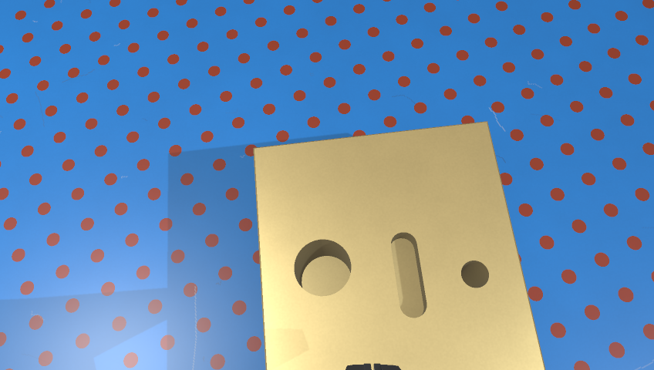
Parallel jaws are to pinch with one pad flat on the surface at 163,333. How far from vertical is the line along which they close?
0°
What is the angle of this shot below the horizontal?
70°
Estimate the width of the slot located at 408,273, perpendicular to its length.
0.9 cm
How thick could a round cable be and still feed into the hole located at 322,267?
1.9 cm
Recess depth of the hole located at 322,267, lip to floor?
2.6 cm
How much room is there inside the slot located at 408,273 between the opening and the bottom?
0.8 cm
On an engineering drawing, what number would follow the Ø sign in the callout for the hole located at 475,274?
0.9 cm
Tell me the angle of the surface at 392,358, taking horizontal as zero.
0°
